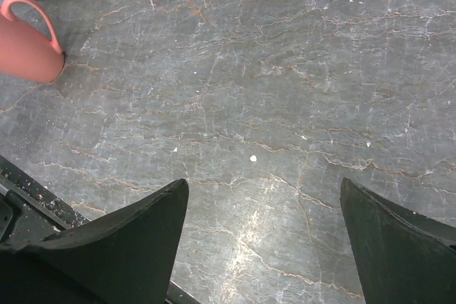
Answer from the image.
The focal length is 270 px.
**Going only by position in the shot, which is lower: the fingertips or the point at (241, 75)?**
the fingertips

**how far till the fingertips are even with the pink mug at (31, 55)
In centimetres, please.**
26.2 centimetres

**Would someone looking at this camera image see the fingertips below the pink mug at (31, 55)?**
yes

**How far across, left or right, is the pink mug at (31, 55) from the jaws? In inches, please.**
left 12.8 inches

